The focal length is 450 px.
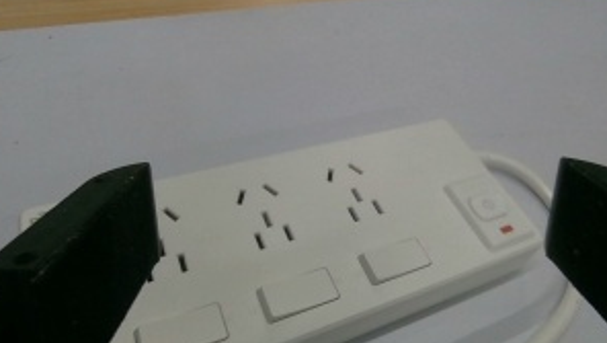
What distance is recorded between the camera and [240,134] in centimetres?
25.3

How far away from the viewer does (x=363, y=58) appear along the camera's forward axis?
0.317 meters

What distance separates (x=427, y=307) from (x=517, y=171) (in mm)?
110

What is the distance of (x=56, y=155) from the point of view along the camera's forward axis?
226 millimetres

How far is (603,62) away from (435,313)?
297mm

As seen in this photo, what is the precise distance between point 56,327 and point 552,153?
29.4 cm

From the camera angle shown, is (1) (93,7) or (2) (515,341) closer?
(2) (515,341)

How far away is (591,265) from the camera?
0.084 m

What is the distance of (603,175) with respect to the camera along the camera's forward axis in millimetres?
84

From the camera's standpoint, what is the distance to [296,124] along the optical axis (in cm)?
26.5

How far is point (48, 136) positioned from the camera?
0.232 metres

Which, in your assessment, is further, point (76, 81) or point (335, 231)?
point (76, 81)

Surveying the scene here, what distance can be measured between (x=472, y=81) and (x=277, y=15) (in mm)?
153

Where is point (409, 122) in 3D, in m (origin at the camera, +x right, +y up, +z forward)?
(0.067, 0.031, 0.281)

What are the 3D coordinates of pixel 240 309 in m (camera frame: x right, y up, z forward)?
(-0.023, -0.050, 0.164)

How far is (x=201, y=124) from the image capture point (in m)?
0.254
